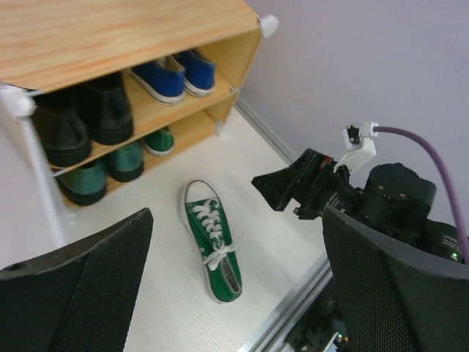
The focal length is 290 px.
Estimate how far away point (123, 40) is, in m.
0.372
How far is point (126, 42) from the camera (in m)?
0.372
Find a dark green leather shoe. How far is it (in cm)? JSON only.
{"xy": [82, 185], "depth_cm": 51.1}
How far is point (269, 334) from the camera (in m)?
0.556
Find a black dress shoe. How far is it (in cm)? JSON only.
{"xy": [103, 102], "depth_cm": 40.8}
